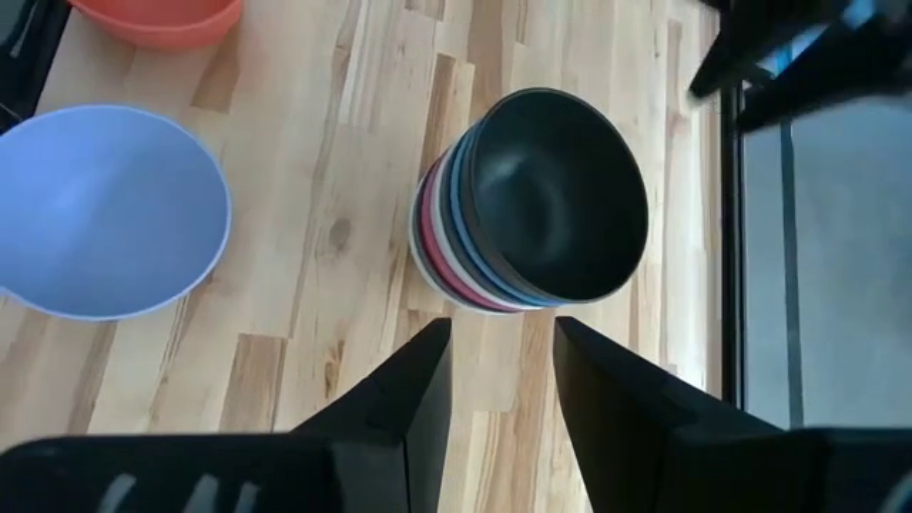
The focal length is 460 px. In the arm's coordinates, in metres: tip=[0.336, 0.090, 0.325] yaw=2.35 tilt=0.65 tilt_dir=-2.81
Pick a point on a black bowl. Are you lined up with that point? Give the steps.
Black bowl: pixel (556, 205)
Where the gripper would land, going straight down: (361, 352)
Error right in the picture ≈ 0.148 m
Error up in the picture ≈ 0.123 m
Picture right, in the arm's axes = (cos(yaw), sin(yaw)) = (cos(2.35), sin(2.35)) = (-0.703, 0.711)
Picture up, in the arm's axes = (-sin(yaw), cos(yaw)) = (-0.711, -0.703)
Move = error right × picture right + error up × picture up = 0.148 × (-0.703, 0.711) + 0.123 × (-0.711, -0.703) = (-0.191, 0.019) m
New position = tip + move = (0.336, 0.090) + (-0.191, 0.019) = (0.145, 0.109) m
Length of the move = √((-0.191)² + 0.019²) = 0.192 m
Lined up (within 0.02 m)? 0.192 ≥ 0.02, so no
